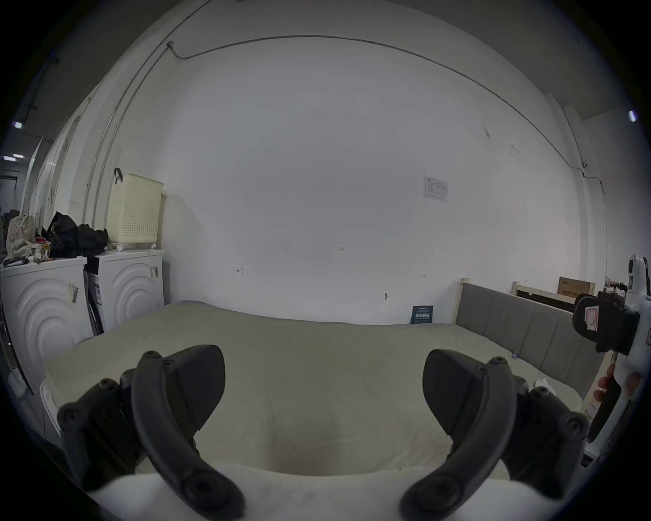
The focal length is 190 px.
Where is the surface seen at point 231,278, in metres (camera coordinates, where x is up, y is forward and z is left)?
(-0.119, 1.202, 0.636)

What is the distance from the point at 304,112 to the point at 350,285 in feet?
4.237

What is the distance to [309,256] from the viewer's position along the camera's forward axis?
1213 millimetres

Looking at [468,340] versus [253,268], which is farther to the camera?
[253,268]

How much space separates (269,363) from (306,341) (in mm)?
258

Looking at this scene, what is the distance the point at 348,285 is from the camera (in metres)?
1.234

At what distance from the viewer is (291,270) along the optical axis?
3.980ft

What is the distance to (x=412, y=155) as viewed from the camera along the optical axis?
119.6 centimetres

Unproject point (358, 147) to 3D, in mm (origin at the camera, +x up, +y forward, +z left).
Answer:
(792, 1177, -229)

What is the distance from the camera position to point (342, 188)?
3.921 feet

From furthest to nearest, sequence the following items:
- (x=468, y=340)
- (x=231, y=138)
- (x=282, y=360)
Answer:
(x=231, y=138) > (x=468, y=340) > (x=282, y=360)

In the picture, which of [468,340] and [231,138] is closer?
[468,340]

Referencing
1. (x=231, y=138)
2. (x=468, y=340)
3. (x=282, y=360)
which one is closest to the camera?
(x=282, y=360)

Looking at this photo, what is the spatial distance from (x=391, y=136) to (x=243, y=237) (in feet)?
4.210

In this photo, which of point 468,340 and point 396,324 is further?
point 396,324

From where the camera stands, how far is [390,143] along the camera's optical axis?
118.3 cm

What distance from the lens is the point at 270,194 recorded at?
117.8 centimetres

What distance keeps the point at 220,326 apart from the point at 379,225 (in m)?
1.134

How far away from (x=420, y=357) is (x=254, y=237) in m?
1.167

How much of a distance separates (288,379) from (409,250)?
3.539ft

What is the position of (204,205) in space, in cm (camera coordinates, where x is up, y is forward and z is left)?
(39.9, 116.2, 86.6)

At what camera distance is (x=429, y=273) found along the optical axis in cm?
125.7

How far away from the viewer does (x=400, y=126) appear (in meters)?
1.174
